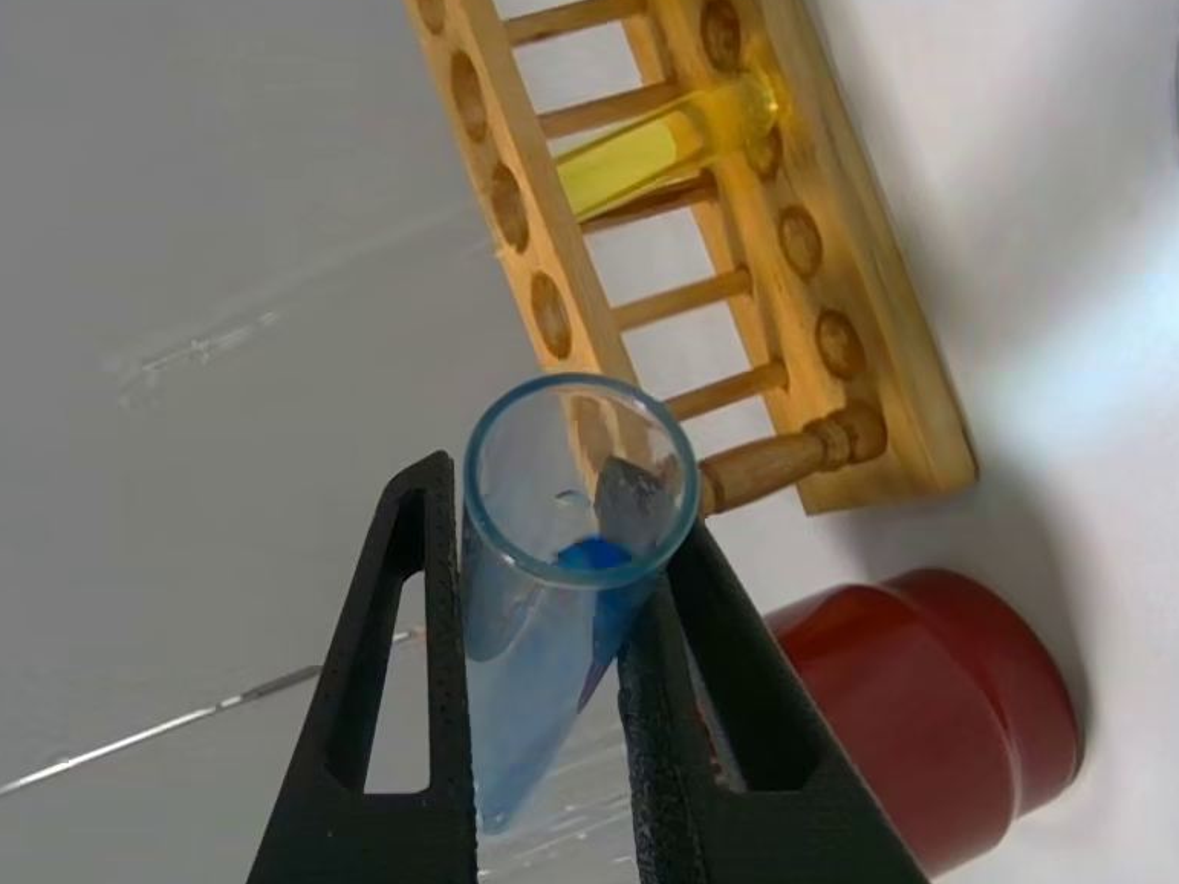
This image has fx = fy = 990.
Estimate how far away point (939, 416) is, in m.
0.245
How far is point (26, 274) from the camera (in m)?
0.421
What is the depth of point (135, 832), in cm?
41.6
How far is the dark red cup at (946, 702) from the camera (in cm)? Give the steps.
Real size ≈ 6.5 cm
Edges: (875, 586), (1016, 817)
Apparent size = √((1016 − 875)² + (817 − 586)²) = 271 px
Distance = focal length × real size ÷ apparent size = 990 × 6.5 ÷ 271 = 23.7 cm
